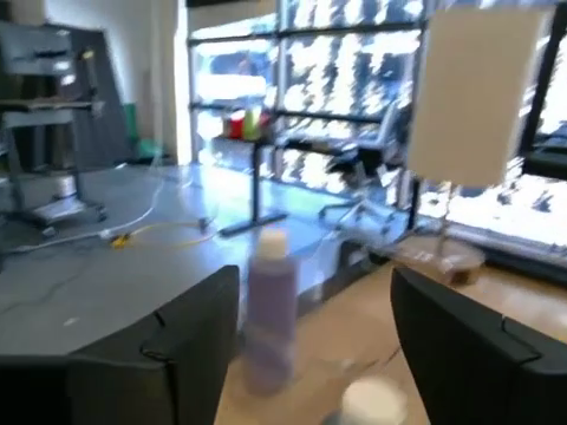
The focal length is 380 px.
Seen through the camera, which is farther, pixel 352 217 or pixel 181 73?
pixel 181 73

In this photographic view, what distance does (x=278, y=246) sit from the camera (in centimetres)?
34.7

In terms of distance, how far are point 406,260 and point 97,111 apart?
2955mm

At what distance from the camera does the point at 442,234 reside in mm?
670

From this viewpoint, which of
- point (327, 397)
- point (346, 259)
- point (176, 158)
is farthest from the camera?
point (176, 158)

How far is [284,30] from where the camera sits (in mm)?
3988

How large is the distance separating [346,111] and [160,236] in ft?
7.042

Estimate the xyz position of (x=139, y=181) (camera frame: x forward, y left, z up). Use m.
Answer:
(4.384, 1.658, 0.360)

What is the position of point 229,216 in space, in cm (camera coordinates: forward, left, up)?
(339.2, 47.9, -3.8)

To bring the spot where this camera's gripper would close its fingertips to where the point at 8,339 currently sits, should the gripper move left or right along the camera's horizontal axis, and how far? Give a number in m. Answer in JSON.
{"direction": "left", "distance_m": 1.252}

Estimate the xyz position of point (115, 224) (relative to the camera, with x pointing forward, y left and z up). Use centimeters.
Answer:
(309.1, 137.5, -10.2)

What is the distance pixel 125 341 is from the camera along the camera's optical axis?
62 mm

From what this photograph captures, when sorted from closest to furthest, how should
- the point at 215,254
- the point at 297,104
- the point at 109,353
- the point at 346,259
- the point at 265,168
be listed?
1. the point at 109,353
2. the point at 346,259
3. the point at 215,254
4. the point at 297,104
5. the point at 265,168

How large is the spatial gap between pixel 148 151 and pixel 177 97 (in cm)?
79.0

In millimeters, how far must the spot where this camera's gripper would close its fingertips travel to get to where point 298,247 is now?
2733

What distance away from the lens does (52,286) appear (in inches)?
84.41

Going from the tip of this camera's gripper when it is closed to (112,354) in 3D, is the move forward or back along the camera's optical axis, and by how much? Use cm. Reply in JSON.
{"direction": "back", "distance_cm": 5.1}

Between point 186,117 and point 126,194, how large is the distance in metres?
1.455

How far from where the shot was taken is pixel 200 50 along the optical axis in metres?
4.691

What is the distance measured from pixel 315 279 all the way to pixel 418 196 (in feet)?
5.997

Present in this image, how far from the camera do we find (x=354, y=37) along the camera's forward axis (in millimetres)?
3565

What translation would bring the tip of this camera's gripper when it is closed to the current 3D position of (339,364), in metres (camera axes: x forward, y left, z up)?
(0.325, -0.055, -0.153)

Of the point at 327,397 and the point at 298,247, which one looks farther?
the point at 298,247

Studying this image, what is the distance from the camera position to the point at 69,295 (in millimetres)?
2058

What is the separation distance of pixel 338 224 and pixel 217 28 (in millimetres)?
2862

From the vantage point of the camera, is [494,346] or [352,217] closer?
[494,346]

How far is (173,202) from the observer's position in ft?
12.248
